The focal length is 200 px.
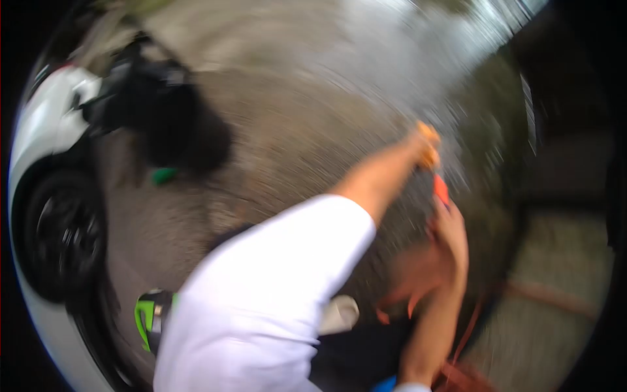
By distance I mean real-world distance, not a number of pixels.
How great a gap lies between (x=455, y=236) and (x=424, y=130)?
371 mm

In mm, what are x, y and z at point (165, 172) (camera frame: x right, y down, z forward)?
(-640, -118, 674)

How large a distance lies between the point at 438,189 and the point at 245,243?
41.9 centimetres

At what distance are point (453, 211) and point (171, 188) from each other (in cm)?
94.0

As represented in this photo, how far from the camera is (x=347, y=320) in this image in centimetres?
60.4

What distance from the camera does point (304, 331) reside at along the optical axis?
0.435 feet

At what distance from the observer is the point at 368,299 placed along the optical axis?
25.48 inches

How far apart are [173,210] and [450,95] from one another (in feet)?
4.115

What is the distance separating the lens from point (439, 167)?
47.7 cm

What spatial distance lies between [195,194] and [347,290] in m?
0.664

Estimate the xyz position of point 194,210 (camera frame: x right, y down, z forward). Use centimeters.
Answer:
(-46.6, 3.8, 66.9)

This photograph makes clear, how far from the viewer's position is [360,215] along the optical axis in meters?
0.248

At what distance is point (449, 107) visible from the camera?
623mm

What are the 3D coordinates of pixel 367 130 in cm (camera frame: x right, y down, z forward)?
(17.5, -23.4, 62.9)

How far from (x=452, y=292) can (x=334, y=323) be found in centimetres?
45.4

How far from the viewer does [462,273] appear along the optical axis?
0.266 metres

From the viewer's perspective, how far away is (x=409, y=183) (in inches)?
24.44

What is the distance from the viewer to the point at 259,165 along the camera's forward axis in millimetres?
635
